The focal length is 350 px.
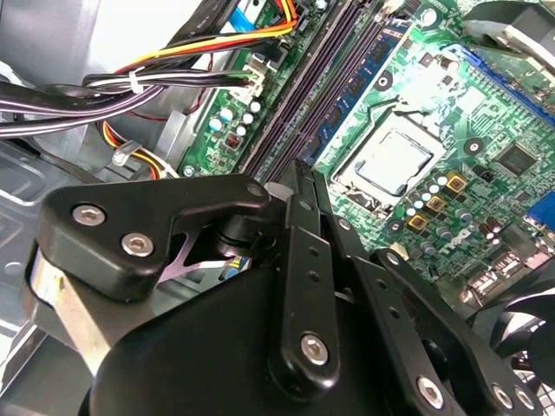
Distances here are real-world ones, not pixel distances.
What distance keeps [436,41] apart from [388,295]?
16.2cm

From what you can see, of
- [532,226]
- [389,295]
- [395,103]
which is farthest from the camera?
[532,226]

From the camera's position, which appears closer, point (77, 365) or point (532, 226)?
point (77, 365)

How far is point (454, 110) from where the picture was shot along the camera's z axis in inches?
8.20

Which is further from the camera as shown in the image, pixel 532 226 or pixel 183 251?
pixel 532 226

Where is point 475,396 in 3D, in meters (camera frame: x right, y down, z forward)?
(0.047, 0.046, 0.081)

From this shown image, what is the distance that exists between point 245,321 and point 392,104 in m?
0.18

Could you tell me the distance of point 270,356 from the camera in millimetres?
65

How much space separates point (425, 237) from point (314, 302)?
20.8 centimetres

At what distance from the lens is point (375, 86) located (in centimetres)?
20.4

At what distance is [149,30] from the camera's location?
211 millimetres

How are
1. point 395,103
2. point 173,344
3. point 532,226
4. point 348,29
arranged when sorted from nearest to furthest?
point 173,344
point 348,29
point 395,103
point 532,226

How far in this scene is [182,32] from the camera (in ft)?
0.49

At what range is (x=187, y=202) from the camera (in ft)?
0.31

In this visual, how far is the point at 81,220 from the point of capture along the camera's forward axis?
0.238 ft

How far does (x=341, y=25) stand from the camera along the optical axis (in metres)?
0.18

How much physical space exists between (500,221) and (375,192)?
0.10m

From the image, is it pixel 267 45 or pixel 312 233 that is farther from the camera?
pixel 267 45

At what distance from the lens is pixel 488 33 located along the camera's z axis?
0.484ft

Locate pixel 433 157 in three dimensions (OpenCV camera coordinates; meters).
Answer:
(0.100, -0.031, 0.218)

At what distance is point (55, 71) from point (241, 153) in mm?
138

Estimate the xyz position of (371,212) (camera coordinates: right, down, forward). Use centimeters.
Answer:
(6.8, 0.5, 24.6)

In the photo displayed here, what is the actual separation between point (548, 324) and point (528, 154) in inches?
4.06
